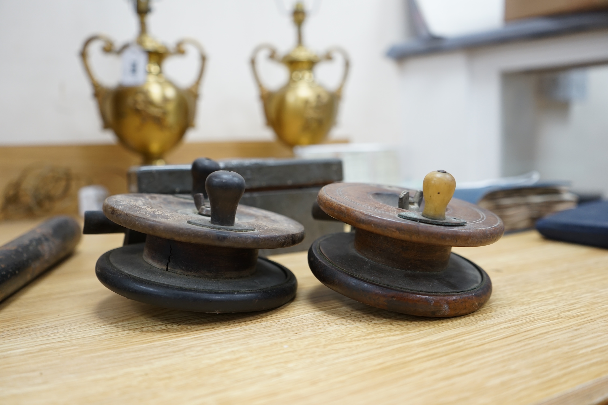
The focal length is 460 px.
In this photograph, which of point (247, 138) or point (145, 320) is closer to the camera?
point (145, 320)

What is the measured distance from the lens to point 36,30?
117cm

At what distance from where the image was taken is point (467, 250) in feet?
2.73

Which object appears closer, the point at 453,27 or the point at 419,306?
the point at 419,306

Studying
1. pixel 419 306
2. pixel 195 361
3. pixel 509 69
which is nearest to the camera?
pixel 195 361

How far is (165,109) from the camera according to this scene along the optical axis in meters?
1.06

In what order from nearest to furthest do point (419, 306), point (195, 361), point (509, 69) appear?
point (195, 361) → point (419, 306) → point (509, 69)

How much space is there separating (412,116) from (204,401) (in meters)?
1.58

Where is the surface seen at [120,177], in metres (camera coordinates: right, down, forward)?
(-0.50, -0.07, 1.24)

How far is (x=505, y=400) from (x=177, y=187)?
55cm

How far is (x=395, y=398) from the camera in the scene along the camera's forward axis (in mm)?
328

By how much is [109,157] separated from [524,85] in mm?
1281

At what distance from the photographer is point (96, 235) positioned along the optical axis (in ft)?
3.34

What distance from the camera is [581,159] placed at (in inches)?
54.9

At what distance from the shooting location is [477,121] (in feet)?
5.11

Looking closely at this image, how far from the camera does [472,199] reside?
35.9 inches

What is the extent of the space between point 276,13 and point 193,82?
383 millimetres

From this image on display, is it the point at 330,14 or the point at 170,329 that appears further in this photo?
the point at 330,14

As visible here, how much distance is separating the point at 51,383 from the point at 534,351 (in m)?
0.40

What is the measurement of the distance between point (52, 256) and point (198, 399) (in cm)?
46

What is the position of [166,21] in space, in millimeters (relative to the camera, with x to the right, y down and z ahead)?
(-395, -520, 1318)

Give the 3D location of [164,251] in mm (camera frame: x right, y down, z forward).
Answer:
(-143, 51, 471)

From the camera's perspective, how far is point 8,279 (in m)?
0.52
